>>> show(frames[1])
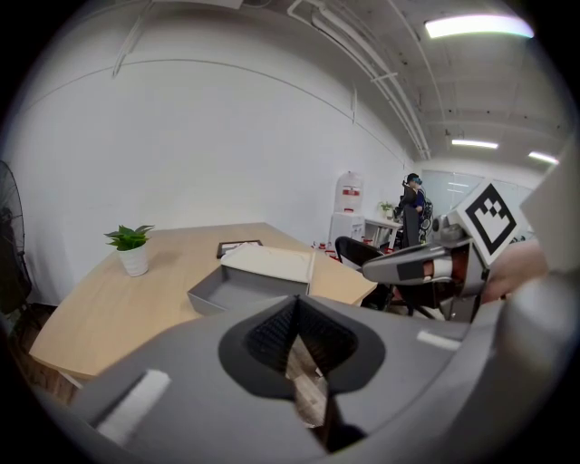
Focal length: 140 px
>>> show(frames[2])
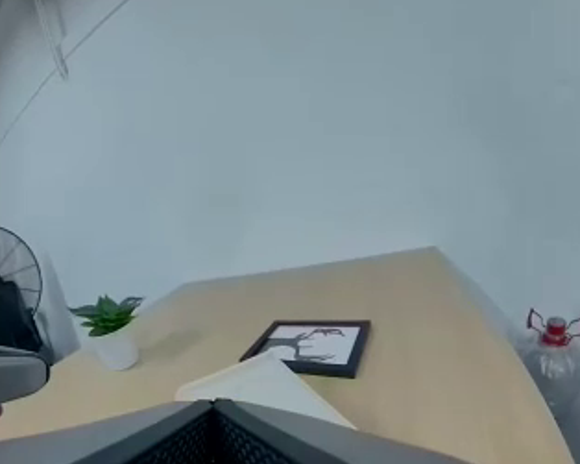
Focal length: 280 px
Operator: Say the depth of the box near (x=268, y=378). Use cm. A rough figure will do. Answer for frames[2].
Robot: 30 centimetres
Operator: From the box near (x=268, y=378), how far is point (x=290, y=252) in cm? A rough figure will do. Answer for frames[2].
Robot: 74 centimetres
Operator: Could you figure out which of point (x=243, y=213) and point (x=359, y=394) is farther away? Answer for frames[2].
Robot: point (x=243, y=213)
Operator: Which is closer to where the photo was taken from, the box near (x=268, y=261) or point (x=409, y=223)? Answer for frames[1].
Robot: the box near (x=268, y=261)
